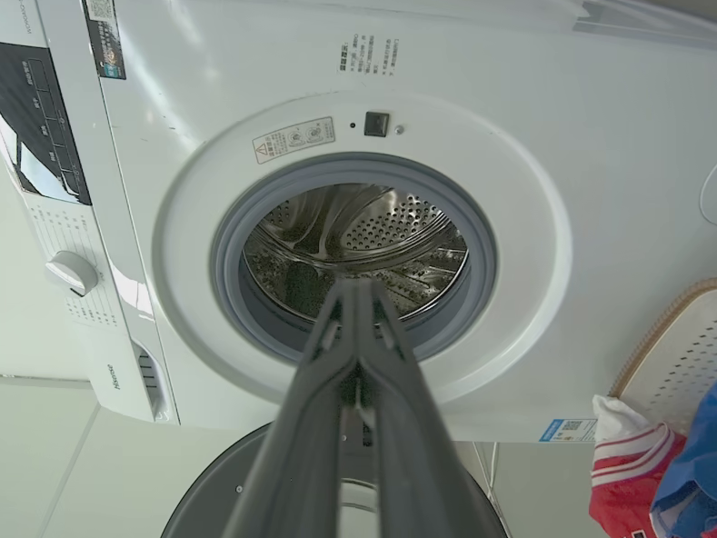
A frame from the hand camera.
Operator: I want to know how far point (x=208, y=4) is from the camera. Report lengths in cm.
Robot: 33.9
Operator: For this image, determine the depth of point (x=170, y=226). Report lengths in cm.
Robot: 48.1
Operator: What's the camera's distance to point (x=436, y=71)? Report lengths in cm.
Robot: 37.6
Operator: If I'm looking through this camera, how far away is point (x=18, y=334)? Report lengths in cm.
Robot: 138.8
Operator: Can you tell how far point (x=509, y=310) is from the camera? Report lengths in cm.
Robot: 57.5
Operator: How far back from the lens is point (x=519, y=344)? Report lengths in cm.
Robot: 60.6
